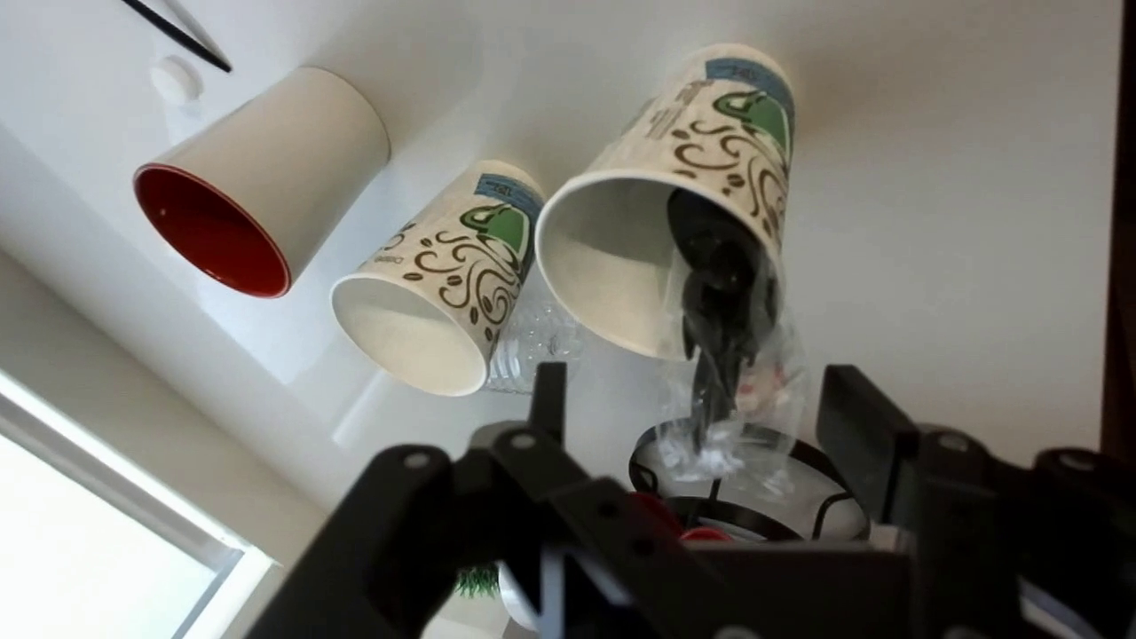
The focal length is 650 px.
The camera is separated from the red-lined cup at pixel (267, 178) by 31.3 cm.
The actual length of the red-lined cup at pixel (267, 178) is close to 13.2 cm.
